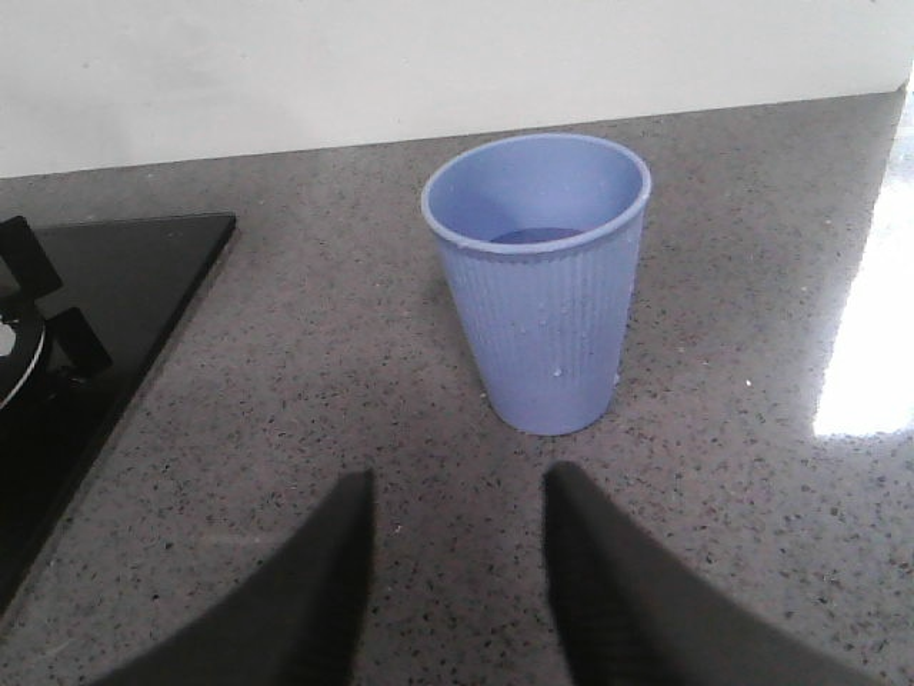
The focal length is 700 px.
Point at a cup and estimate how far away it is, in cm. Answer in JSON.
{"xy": [534, 217], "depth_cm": 30.3}
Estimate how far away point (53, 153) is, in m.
0.58
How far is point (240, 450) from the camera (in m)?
0.32
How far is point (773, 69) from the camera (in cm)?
48.9
